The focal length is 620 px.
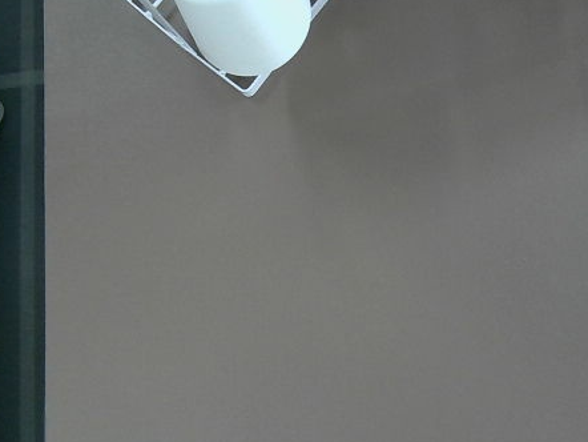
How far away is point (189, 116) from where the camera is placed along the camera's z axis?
0.468 metres

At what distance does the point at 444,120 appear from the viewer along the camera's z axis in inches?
17.28

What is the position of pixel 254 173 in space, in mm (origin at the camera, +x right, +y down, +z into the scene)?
(-29, -35, 457)

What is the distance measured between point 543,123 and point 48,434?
1.386 feet

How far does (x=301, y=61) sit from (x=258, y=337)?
0.672 ft

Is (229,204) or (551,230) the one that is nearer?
(551,230)

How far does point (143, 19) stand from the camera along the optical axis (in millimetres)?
479

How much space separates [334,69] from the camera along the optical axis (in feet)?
1.490

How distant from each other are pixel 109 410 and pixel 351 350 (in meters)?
0.184

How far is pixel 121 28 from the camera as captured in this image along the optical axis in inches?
18.95

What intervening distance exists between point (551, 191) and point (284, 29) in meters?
0.216

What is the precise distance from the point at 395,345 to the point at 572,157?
0.577 ft

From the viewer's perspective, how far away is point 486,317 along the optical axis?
1.393 ft

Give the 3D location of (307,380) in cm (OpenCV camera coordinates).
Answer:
(1.0, 11.2, 44.0)

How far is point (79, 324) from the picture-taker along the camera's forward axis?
46.6cm

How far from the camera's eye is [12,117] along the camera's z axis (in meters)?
1.421

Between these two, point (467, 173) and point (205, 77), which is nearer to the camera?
point (467, 173)

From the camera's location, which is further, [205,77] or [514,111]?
[205,77]

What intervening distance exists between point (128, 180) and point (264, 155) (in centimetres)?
10.7

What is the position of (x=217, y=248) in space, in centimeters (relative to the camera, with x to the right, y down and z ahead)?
(-5.6, 2.0, 45.7)

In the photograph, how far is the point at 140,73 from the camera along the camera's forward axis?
0.476 meters
